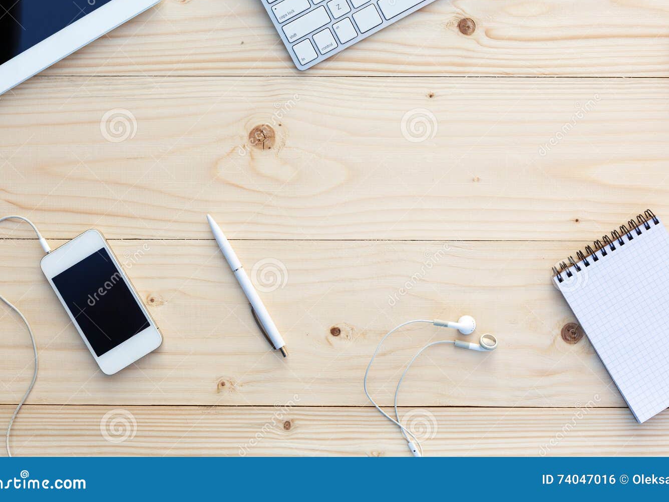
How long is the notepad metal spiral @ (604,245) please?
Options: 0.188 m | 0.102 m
0.102 m
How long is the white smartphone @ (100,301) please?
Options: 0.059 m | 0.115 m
0.115 m
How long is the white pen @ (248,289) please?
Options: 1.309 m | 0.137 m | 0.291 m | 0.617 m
0.137 m
